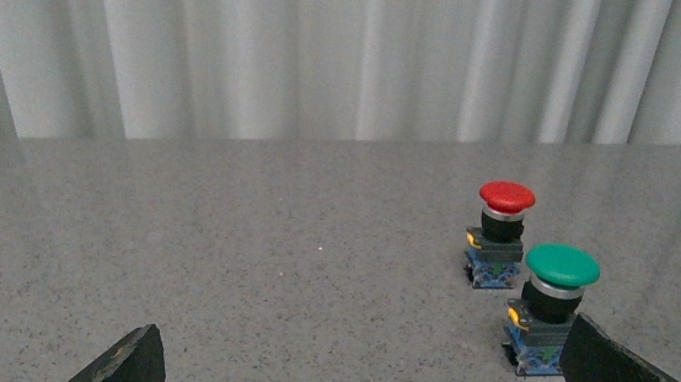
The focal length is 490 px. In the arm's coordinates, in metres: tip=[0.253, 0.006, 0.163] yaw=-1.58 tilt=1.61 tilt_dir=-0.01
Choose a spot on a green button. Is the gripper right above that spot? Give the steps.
Green button: pixel (559, 268)
Going straight down, the gripper lands: below the image
Error right in the image ≈ 0.130 m
Error up in the image ≈ 0.149 m
Image right, in the arm's axes = (cos(yaw), sin(yaw)) = (cos(-1.58), sin(-1.58)) = (-0.009, -1.000)
Image up, in the arm's axes = (-sin(yaw), cos(yaw)) = (1.000, -0.009)
Move = error right × image right + error up × image up = 0.130 × (-0.009, -1.000) + 0.149 × (1.000, -0.009) = (0.148, -0.131) m
Goal = tip + move = (0.253, 0.006) + (0.148, -0.131) = (0.401, -0.125) m
Length of the move = √(0.148² + (-0.131)²) = 0.198 m
Lined up (within 0.02 m)? 0.198 ≥ 0.02, so no
